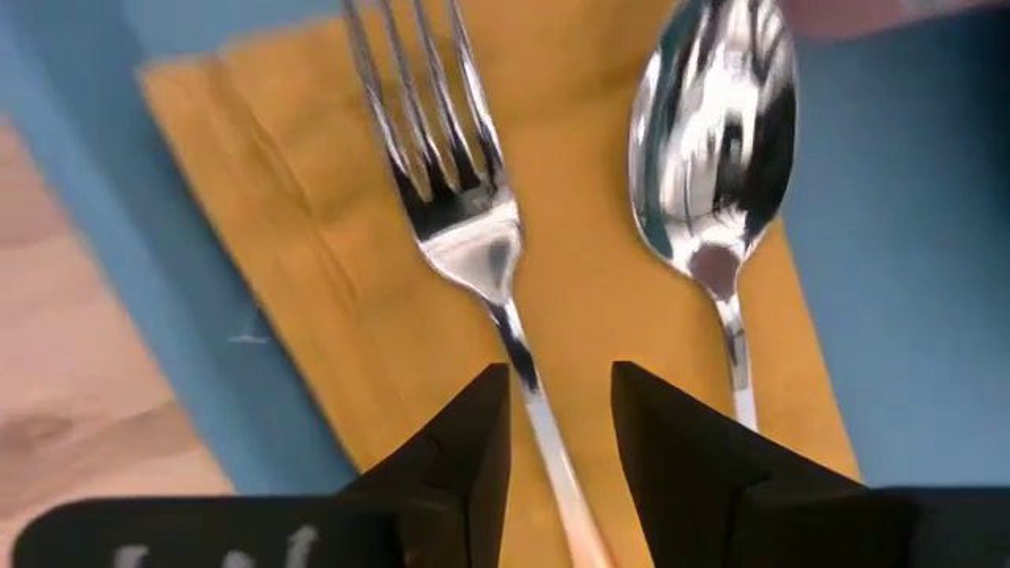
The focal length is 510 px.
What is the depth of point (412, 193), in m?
0.12
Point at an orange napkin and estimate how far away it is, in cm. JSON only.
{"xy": [316, 237], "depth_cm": 12.0}
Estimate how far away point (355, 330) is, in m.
0.12
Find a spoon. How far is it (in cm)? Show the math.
Location: (718, 142)
Opposite edges: (629, 196), (775, 216)
Span in the image = sqrt((775 - 629)**2 + (216 - 196)**2) = 147 px
Actual span ~ 3.6 cm
Depth = focal length * actual span / span in the image = 510 * 3.6 / 147 = 12.5 cm
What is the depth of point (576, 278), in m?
0.13
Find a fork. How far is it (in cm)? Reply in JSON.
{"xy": [466, 237], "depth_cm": 11.9}
